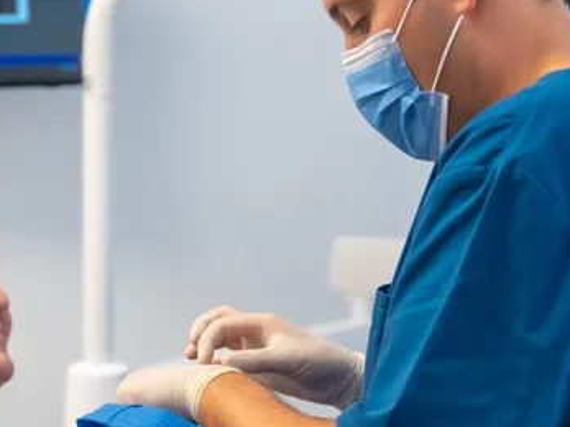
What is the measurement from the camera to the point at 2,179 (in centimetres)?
216

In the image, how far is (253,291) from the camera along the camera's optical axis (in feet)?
7.71

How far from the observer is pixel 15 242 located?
218 cm

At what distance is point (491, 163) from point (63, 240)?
1466 millimetres

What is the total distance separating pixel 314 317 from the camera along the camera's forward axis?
240cm

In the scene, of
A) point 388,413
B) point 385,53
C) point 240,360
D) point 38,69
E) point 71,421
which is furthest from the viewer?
point 38,69

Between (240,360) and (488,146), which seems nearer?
(488,146)

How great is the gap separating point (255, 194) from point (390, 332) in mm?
1471

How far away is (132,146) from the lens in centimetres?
223

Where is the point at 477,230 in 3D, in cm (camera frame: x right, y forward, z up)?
(12, 83, -1)

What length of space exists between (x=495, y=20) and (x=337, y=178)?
4.77 ft

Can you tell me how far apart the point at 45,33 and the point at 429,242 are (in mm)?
1338

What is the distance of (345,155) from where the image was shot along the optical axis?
2.39 metres

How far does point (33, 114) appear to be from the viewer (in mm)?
2168

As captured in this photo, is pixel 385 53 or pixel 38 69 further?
pixel 38 69

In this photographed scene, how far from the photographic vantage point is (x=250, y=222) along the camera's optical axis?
2.34 m

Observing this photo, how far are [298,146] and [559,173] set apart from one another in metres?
1.54

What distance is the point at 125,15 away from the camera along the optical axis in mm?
2203

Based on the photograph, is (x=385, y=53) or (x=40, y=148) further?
(x=40, y=148)

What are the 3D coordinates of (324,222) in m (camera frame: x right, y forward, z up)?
(0.07, 2.39, -0.02)

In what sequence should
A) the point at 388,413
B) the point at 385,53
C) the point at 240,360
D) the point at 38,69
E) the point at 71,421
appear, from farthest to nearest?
the point at 38,69
the point at 71,421
the point at 240,360
the point at 385,53
the point at 388,413

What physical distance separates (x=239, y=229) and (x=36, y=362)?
0.44 metres

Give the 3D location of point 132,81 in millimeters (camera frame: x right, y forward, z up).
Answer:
(-268, 2215, 232)
